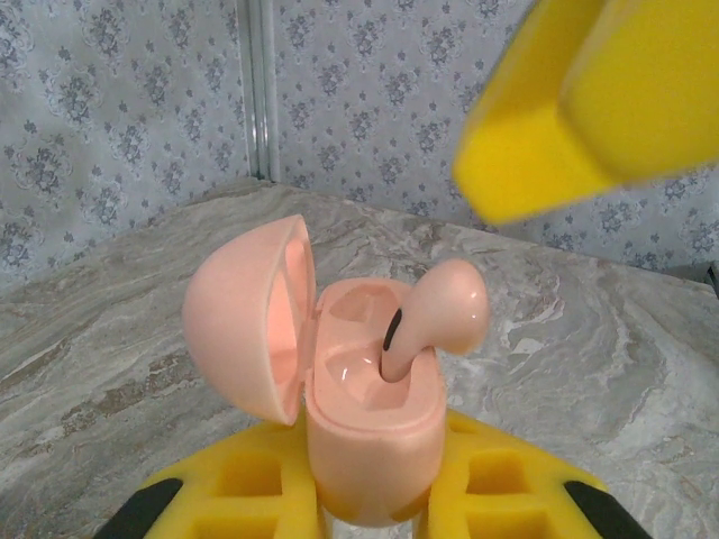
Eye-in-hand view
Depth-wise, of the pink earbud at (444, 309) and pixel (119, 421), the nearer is the pink earbud at (444, 309).
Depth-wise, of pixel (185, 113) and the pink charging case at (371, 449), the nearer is the pink charging case at (371, 449).
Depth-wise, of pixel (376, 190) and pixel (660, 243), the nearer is pixel (660, 243).
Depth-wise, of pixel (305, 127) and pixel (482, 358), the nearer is pixel (482, 358).
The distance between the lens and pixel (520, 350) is 422 millimetres.
